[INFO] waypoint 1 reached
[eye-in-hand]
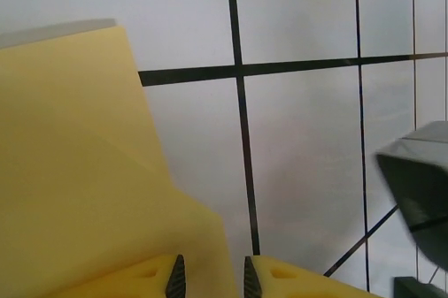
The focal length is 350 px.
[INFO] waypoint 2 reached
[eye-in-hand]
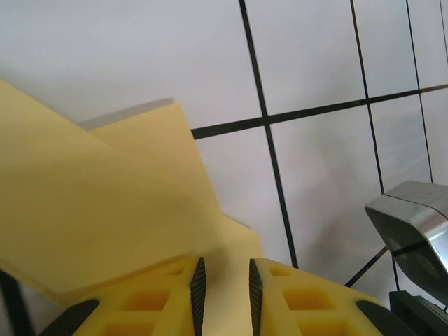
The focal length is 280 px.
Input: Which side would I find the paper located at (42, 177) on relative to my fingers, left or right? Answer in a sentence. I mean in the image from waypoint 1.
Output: It's left for the paper located at (42, 177).
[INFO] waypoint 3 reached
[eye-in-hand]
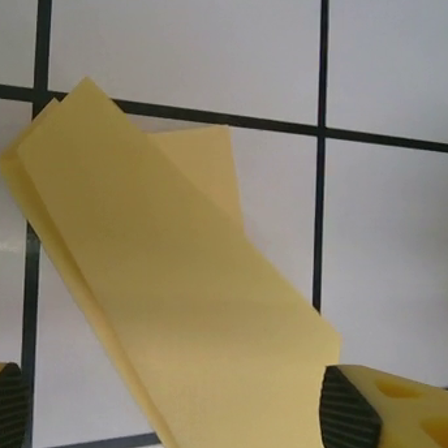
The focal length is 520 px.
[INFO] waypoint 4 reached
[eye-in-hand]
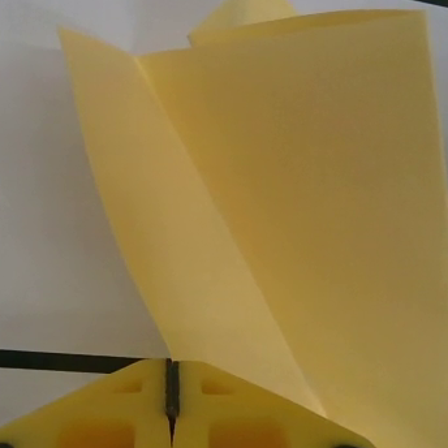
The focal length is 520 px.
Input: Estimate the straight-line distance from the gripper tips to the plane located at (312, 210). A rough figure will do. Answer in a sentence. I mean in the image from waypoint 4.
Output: That's about 6cm.
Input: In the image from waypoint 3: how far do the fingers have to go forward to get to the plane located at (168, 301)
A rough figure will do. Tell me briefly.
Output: 6cm ahead.
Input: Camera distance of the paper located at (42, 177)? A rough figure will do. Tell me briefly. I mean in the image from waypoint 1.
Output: Approximately 7cm.
